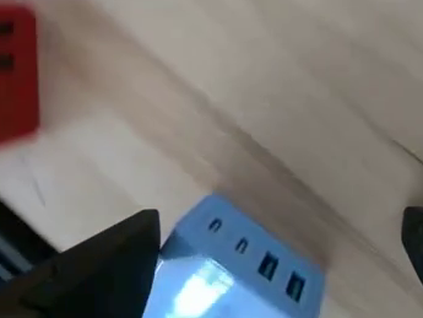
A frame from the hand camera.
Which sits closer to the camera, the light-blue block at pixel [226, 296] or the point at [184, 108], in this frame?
light-blue block at pixel [226, 296]

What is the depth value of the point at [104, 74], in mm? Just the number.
132

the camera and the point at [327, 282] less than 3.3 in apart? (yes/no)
No

